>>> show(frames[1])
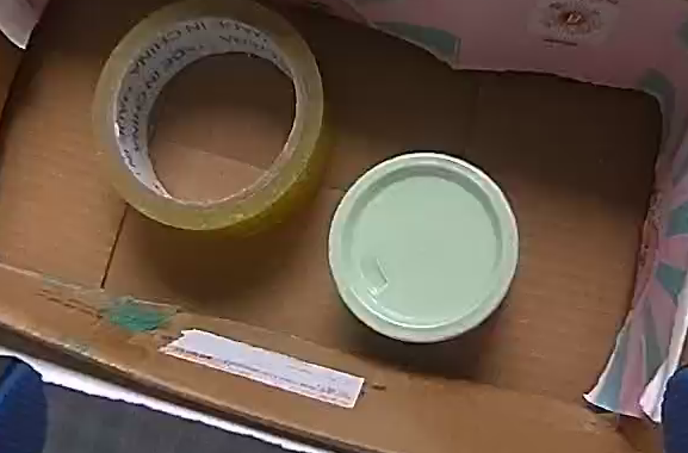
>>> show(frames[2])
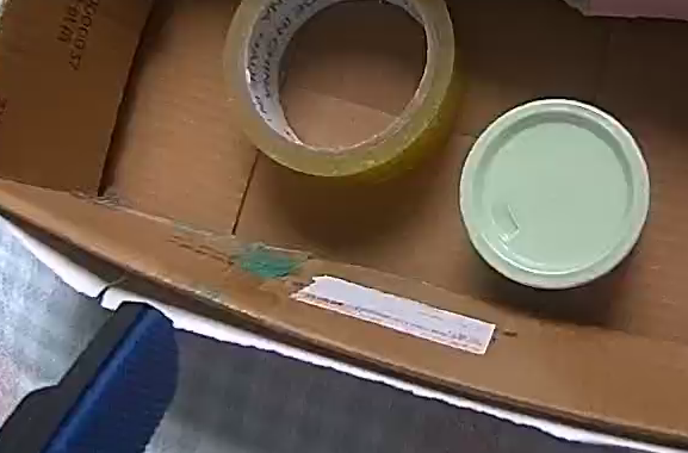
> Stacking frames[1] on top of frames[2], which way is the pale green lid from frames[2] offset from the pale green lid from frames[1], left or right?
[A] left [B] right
B
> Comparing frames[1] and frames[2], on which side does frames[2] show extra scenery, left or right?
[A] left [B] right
A
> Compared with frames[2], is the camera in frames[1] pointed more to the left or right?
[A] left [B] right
B
